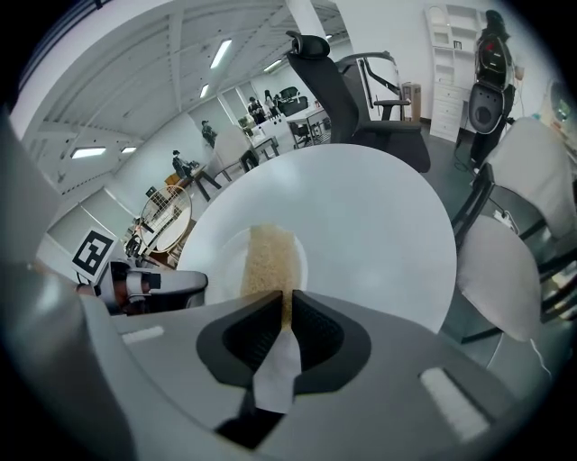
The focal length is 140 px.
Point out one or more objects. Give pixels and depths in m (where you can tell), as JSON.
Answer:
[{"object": "plate", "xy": [233, 265]}, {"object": "black office chair", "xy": [342, 90]}, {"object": "sponge", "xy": [270, 259], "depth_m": 0.125}]

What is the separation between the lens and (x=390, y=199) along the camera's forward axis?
0.594ft

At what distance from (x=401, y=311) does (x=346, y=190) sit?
19.7cm

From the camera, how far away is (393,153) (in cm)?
50.0

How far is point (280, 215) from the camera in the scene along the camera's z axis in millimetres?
253

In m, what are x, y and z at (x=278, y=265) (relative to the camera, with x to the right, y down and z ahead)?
(-0.011, 0.037, 0.123)

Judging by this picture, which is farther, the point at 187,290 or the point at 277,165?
the point at 277,165

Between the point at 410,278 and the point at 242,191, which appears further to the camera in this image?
the point at 242,191

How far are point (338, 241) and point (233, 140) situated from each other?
3.347ft

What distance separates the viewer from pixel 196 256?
27.1 cm

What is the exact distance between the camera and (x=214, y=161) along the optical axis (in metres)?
0.958

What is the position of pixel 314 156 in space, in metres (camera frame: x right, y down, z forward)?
(0.063, -0.178, 0.327)

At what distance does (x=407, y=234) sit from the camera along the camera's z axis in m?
0.145

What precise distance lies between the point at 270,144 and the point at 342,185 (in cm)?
159.6

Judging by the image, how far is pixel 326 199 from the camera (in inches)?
9.26

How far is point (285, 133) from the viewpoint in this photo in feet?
12.164

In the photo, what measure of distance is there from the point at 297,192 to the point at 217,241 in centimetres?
19.9

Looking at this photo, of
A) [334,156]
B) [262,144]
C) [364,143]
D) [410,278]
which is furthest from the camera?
[262,144]
